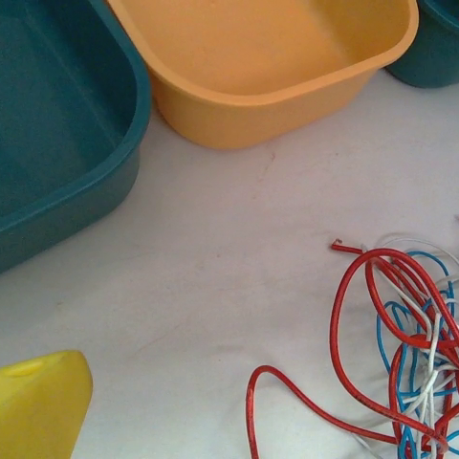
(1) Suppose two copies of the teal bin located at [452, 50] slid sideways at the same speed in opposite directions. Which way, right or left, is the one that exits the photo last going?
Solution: Left
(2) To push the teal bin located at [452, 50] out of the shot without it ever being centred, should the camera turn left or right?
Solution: Left
